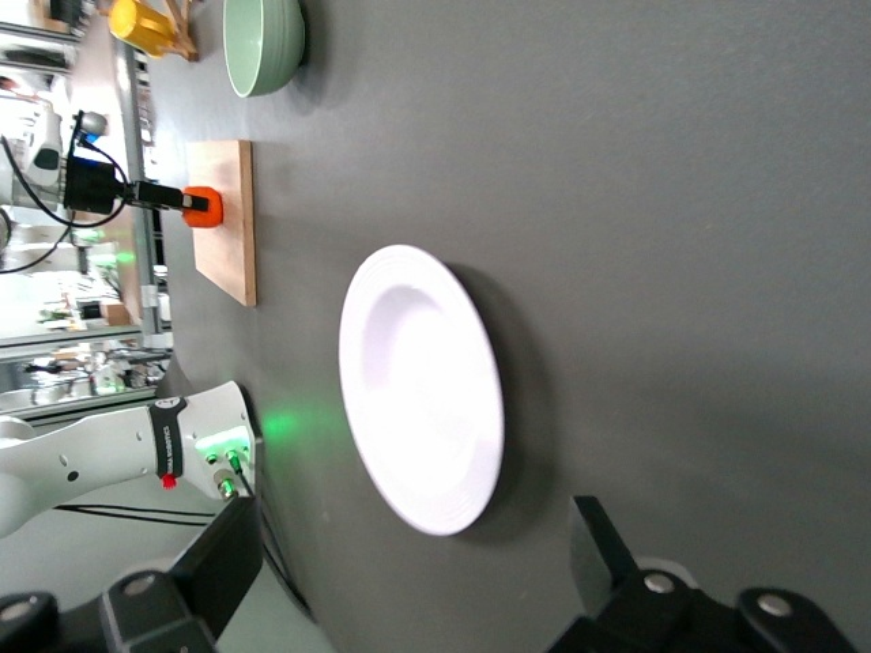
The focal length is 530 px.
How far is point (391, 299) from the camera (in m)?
0.420
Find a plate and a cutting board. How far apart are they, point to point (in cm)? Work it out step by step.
Plate: pixel (422, 391), depth ≈ 42.0 cm
Cutting board: pixel (219, 163), depth ≈ 79.6 cm
Gap in the image plane ≈ 43.9 cm
Depth gap = 79.6 - 42.0 = 37.6 cm
Total distance = sqrt(gap in the image plane^2 + depth gap^2) = sqrt(43.9^2 + 37.6^2) = 57.8 cm
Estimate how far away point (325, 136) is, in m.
0.533
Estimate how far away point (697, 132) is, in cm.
23.4
